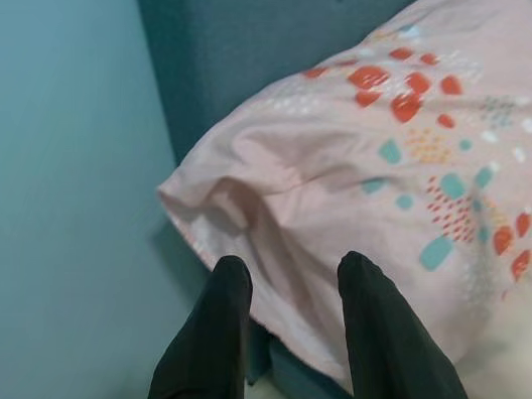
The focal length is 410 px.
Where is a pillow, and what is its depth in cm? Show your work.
Location: (422, 152)
Edges: (316, 67), (503, 296)
Span in the image = sqrt((503 - 316)^2 + (296 - 67)^2) = 296 px
Actual span ≈ 31.1 cm
Depth = focal length * actual span / span in the image = 410 * 31.1 / 296 = 43.1 cm
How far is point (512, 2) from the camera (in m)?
0.582
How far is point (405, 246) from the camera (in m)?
0.376
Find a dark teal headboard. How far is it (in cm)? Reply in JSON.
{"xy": [223, 37], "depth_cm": 38.6}
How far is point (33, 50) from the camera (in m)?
0.348
